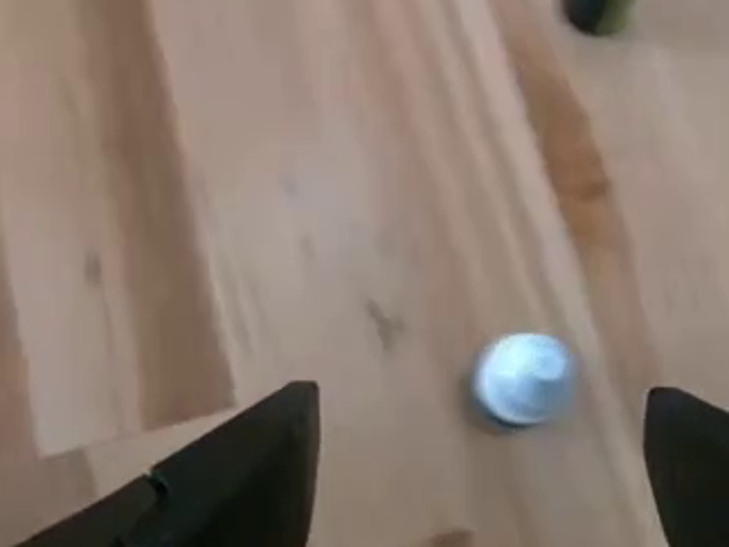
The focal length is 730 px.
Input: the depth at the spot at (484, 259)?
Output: ~18.7 centimeters.
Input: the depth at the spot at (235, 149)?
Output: ~19.4 centimeters.
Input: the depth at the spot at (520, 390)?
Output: ~14.6 centimeters.
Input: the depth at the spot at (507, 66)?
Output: ~20.0 centimeters.
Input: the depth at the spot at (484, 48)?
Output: ~20.2 centimeters.
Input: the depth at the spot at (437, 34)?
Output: ~20.4 centimeters.
